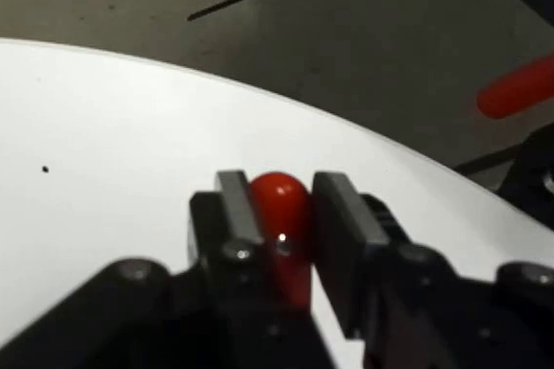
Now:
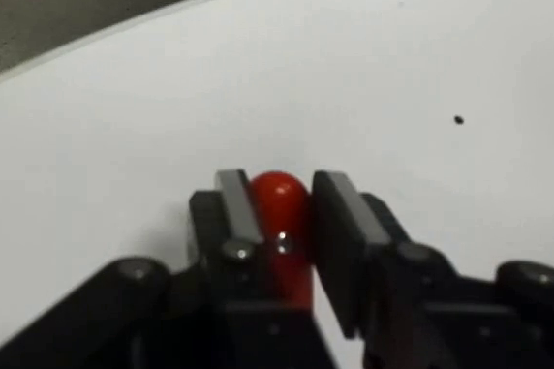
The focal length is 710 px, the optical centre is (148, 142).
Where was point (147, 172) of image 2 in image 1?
out of view
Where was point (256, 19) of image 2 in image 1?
out of view
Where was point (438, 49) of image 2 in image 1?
[58, 125]
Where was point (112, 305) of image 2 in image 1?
on the gripper
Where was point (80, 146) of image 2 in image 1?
out of view
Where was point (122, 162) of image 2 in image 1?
out of view
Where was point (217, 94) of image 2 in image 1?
out of view
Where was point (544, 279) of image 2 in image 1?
on the gripper
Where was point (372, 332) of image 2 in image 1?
on the gripper
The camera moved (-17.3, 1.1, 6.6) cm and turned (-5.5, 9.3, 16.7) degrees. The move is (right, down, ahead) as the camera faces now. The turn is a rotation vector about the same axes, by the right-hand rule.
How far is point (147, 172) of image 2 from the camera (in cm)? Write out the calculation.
In image 1: out of view, so can't triangulate
Depth ≈ 18.4 cm
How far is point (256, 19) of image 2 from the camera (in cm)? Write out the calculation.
In image 1: out of view, so can't triangulate
Depth ≈ 20.0 cm
